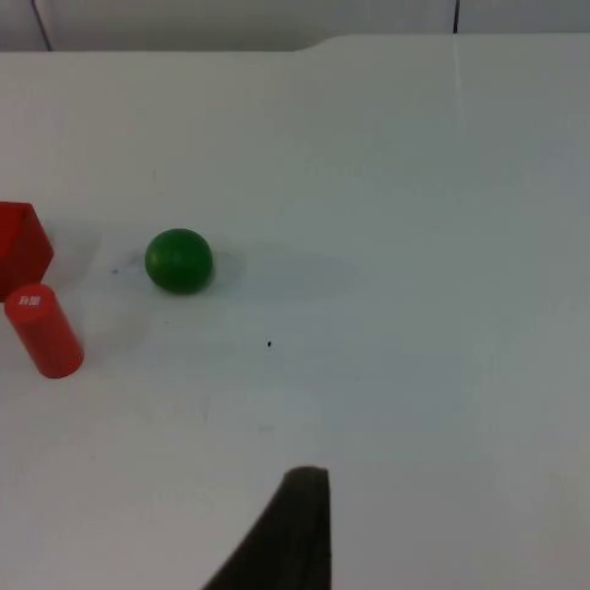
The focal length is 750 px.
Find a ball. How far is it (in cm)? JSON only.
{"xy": [178, 261], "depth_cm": 49.9}
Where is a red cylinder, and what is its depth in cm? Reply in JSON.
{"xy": [43, 331], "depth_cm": 44.2}
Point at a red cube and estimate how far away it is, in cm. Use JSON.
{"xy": [0, 248], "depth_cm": 48.1}
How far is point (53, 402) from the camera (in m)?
0.47
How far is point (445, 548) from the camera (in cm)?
40.3
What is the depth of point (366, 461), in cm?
43.8
